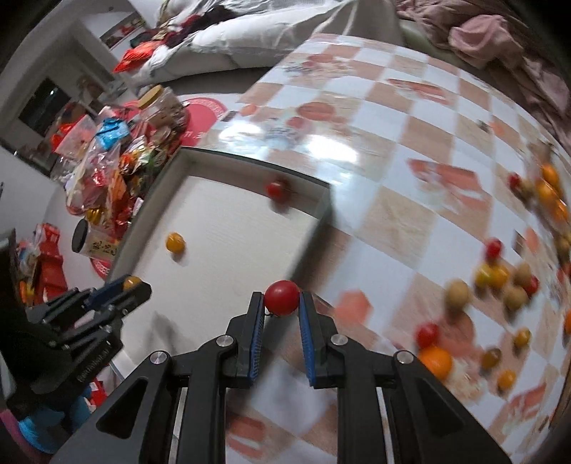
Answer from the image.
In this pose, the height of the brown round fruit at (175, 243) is 24 millimeters.
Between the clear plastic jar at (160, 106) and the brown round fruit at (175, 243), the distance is 606 millimeters.
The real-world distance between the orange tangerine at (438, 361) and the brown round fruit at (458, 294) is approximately 55 millimeters.
